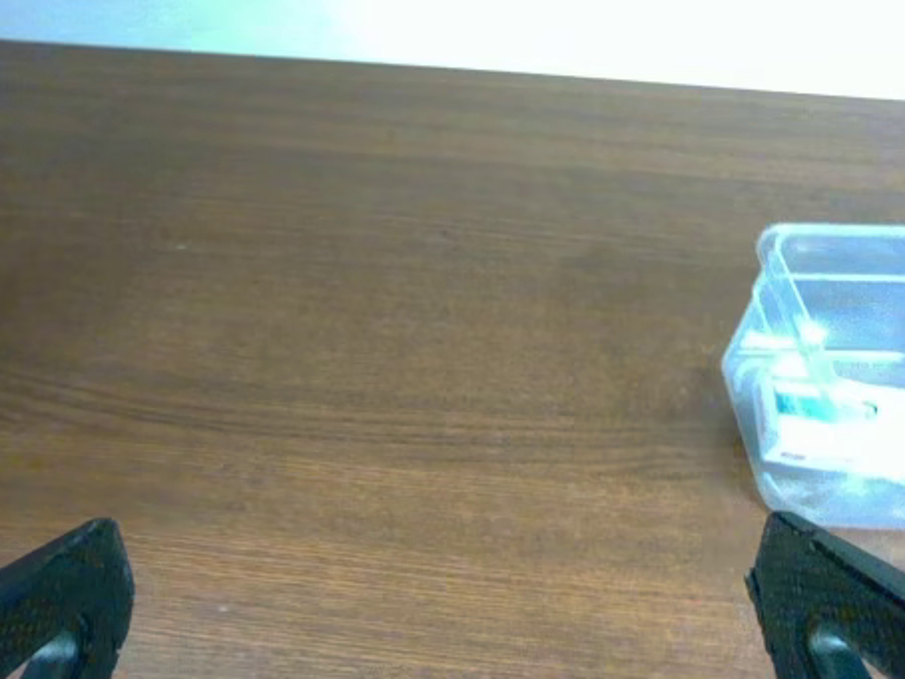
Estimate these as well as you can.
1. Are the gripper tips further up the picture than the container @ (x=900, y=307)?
no
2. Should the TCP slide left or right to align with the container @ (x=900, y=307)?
right
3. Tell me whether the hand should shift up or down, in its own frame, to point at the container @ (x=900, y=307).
down
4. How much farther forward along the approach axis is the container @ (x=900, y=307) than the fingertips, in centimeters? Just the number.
27.4
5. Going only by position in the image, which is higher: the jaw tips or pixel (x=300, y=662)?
the jaw tips
